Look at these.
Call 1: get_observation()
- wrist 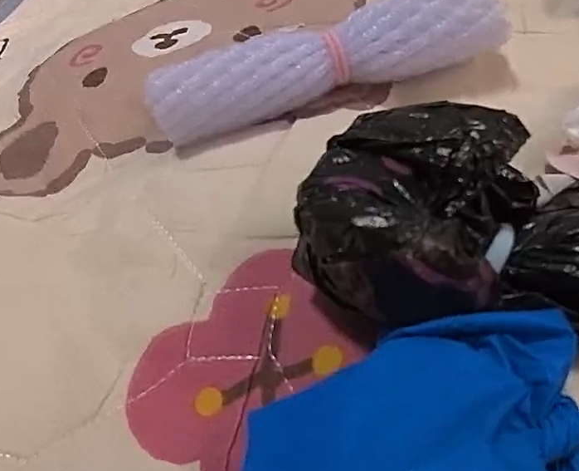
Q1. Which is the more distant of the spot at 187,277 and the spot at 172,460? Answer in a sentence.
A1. The spot at 187,277 lies farther out.

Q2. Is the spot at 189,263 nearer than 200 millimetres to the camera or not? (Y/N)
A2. Y.

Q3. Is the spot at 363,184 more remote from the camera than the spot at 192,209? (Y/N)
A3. N.

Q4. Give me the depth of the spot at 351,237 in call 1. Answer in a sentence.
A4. The camera is 108 millimetres from the spot at 351,237 in call 1.

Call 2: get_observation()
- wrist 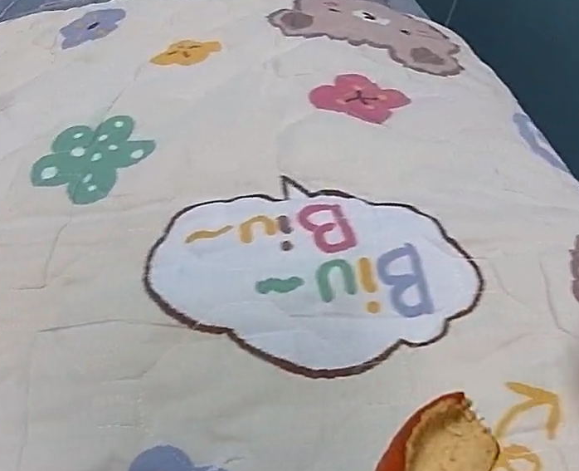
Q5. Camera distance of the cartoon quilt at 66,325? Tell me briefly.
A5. Around 268 millimetres.

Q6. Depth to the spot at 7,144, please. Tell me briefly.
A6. About 384 millimetres from the camera.

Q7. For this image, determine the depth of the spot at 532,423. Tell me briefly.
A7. 226 millimetres from the camera.

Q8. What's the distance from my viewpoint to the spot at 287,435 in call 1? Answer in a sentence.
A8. I'd estimate 95 millimetres.

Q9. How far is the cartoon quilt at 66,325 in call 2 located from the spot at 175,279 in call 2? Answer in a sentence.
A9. The distance is about 69 millimetres.

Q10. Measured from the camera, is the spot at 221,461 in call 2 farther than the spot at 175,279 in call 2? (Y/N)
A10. N.

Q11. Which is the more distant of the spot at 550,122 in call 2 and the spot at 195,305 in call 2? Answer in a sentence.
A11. The spot at 550,122 in call 2 is the more distant one.

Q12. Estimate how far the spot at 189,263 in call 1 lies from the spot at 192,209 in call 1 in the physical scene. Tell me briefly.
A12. Just about 26 millimetres.

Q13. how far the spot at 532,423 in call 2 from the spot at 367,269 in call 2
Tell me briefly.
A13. Just about 128 millimetres.

